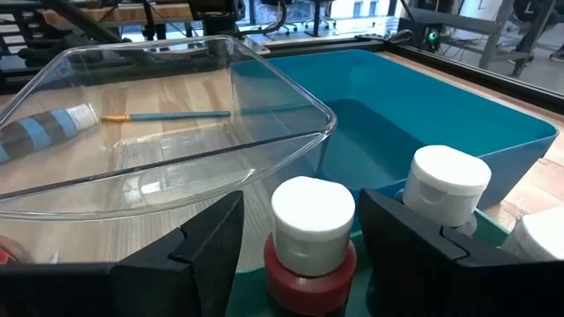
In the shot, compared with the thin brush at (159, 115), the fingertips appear lower.
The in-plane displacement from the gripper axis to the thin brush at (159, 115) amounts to 164 mm to the left and 25 mm down.
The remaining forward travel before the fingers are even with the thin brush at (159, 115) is 264 mm.
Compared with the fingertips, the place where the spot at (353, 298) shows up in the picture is lower.
